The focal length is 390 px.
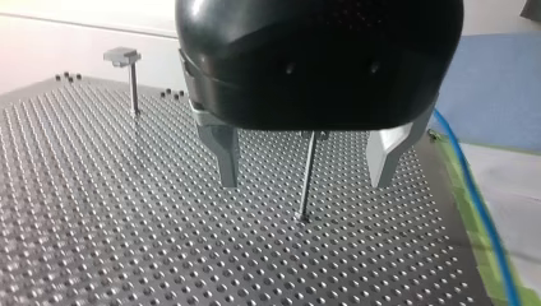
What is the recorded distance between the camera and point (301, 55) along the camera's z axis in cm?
8.2

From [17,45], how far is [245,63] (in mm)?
1644

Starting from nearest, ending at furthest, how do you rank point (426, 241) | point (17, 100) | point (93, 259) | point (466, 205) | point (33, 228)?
point (93, 259) → point (33, 228) → point (426, 241) → point (466, 205) → point (17, 100)

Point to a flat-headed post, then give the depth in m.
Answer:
(123, 60), 0.631 m

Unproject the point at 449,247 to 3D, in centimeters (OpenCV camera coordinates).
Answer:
(20.0, 9.5, 44.5)

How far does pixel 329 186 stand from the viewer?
0.544 metres

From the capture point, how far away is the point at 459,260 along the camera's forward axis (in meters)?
0.425

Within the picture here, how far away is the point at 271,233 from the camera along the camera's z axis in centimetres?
43.5

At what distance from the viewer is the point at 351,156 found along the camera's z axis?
25.50 inches

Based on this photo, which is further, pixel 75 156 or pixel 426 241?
pixel 75 156

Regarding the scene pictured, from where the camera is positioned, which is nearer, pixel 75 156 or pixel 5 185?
pixel 5 185

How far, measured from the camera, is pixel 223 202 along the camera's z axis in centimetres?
48.7

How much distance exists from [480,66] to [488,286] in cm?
83.5

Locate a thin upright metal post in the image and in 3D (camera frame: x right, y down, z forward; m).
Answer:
(303, 208), at (0.034, 0.052, 0.462)

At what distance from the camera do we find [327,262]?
1.312ft

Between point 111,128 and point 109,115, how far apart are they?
0.062 meters

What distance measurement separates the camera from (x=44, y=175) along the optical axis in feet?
1.626

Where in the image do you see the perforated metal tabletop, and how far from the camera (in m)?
[129, 244], 0.396 m

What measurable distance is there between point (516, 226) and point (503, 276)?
13.1 cm

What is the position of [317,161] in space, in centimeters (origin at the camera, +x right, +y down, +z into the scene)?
(6.7, -0.6, 61.4)
